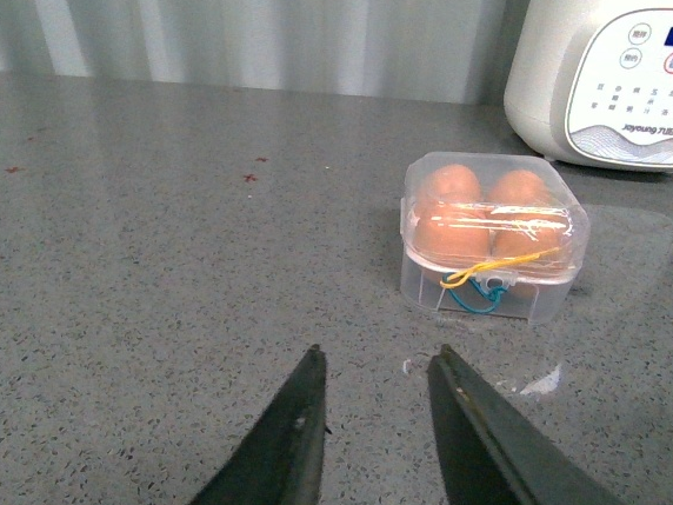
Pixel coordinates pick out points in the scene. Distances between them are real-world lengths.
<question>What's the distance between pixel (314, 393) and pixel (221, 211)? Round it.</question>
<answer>~12 inches</answer>
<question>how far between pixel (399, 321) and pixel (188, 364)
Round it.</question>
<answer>~5 inches</answer>
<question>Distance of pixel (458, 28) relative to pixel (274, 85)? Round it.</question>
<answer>~11 inches</answer>
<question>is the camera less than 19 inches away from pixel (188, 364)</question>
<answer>yes</answer>
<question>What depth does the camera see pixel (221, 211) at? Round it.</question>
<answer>~15 inches</answer>
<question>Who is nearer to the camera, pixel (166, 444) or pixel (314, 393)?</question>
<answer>pixel (314, 393)</answer>
